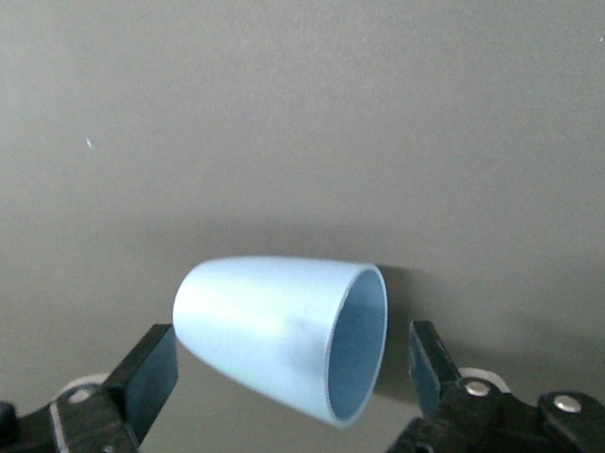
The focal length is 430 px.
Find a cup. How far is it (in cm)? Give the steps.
Position in the image: (294, 327)
Opposite edges: (273, 398), (285, 258)
Size in pixels = √((285 - 273)² + (398 - 258)²) = 141 px
Real size ≈ 7.0 cm
Distance = focal length × real size / size in pixels = 430 × 7.0 / 141 = 21.3 cm
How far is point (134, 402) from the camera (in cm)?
12.0
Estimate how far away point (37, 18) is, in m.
0.342
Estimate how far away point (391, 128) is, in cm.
24.1
